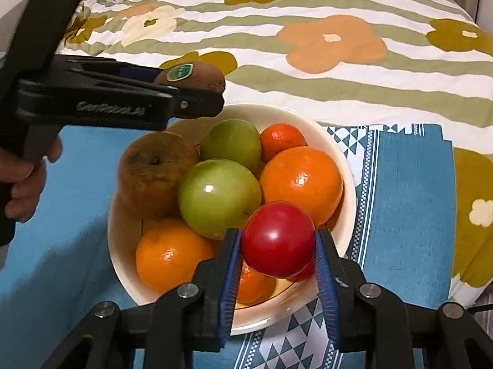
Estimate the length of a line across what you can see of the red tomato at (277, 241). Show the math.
Real span ≈ 3.4 cm
Endpoints: (276, 278), (280, 201)
Span in pixels = sqrt((280 - 276)^2 + (278 - 201)^2) = 77 px
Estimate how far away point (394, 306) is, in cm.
6.5
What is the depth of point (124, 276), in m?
0.17
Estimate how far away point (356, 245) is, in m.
0.20
